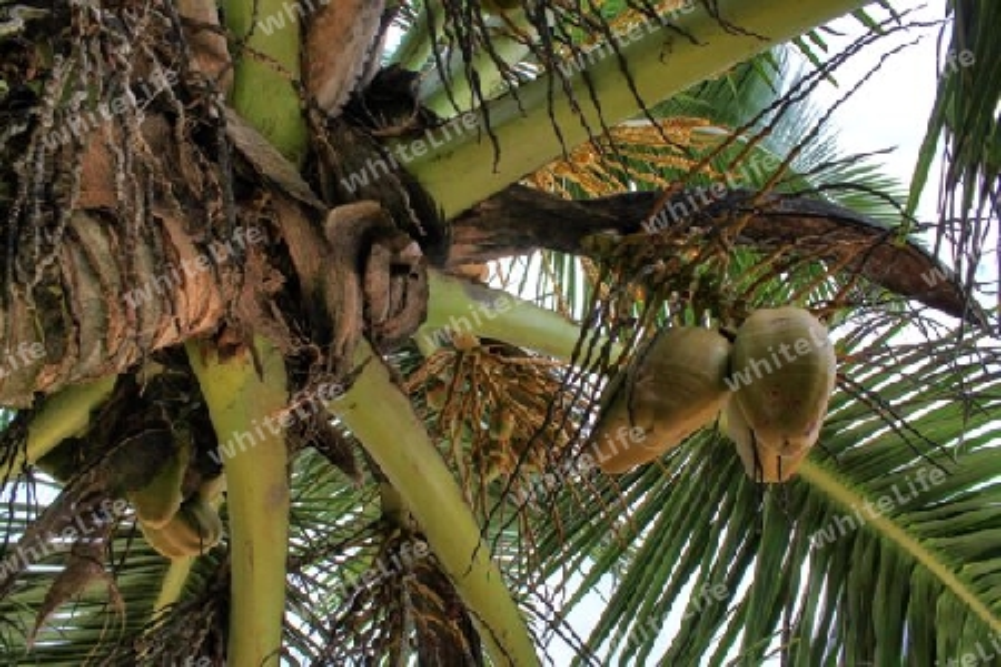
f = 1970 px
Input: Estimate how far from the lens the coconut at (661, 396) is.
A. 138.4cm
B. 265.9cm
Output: B
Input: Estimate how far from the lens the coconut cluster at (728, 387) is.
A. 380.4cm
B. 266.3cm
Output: B
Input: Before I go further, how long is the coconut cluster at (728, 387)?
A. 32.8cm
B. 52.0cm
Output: A
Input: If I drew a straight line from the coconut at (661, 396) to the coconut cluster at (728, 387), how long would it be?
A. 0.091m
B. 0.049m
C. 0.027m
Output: A
